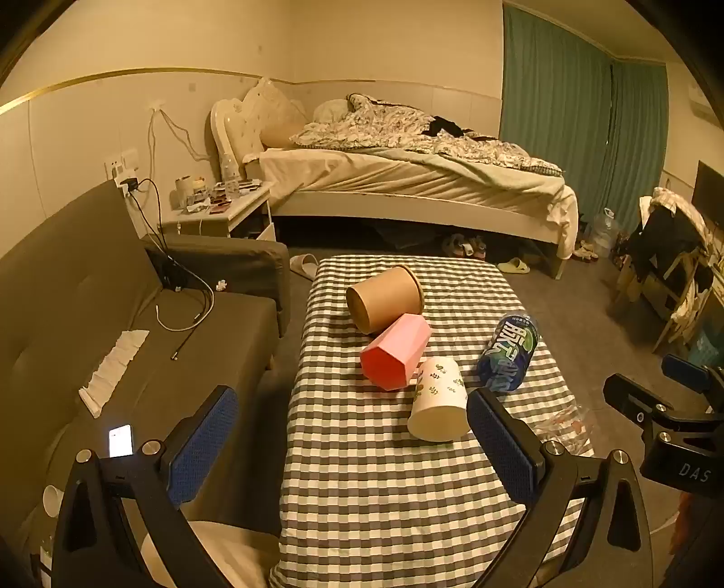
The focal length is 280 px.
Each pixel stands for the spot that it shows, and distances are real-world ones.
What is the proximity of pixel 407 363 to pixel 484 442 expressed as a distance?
0.710 ft

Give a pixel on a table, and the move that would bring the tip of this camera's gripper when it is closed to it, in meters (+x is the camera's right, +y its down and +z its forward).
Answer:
[362, 498], offset (0.012, 0.152, 0.101)

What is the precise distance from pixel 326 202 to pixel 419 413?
51.82 inches

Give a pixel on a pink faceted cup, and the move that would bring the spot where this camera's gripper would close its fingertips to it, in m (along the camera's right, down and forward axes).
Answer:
(394,350), offset (0.048, 0.010, 0.176)

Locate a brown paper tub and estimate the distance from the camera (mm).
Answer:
[384, 296], 370 mm

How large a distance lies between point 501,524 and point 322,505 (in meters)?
0.190

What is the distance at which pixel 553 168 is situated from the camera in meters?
1.079

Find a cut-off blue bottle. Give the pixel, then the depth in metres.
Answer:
(509, 352), 0.294 metres

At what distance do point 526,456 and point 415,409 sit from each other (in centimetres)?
21.0

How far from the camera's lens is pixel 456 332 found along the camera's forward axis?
41.2 cm

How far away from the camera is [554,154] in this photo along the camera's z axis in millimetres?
2105

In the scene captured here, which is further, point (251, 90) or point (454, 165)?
point (251, 90)

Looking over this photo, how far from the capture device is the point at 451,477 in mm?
245

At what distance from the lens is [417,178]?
1.254 metres

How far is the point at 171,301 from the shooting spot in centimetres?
77.3

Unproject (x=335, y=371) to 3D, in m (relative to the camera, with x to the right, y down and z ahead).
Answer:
(-0.020, 0.080, 0.355)

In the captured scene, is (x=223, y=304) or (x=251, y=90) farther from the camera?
(x=251, y=90)

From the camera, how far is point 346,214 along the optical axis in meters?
1.402

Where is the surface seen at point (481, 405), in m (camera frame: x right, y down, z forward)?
(0.049, 0.036, 0.092)

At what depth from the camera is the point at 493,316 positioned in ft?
1.435
